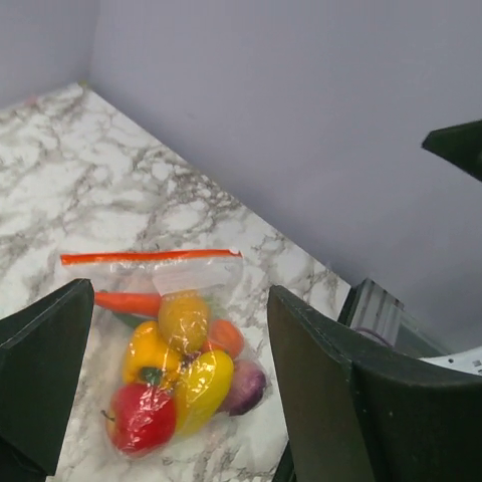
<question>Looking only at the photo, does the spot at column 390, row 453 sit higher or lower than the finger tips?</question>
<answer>Lower.</answer>
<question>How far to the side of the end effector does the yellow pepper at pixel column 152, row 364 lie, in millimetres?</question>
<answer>42 millimetres left.</answer>
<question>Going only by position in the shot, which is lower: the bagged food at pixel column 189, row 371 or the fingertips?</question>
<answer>The bagged food at pixel column 189, row 371.</answer>
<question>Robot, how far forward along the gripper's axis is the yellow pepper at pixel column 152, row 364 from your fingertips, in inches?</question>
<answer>4.2 inches forward.</answer>
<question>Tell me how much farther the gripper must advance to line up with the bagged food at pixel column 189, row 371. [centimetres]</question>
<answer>9.6 centimetres forward.</answer>
